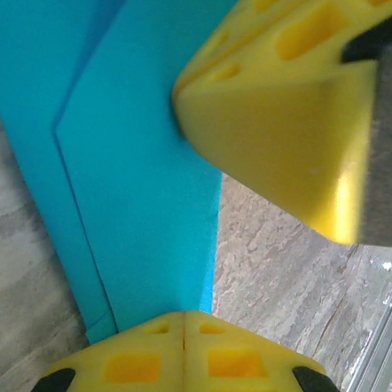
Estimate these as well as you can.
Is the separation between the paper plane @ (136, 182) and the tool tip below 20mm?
no

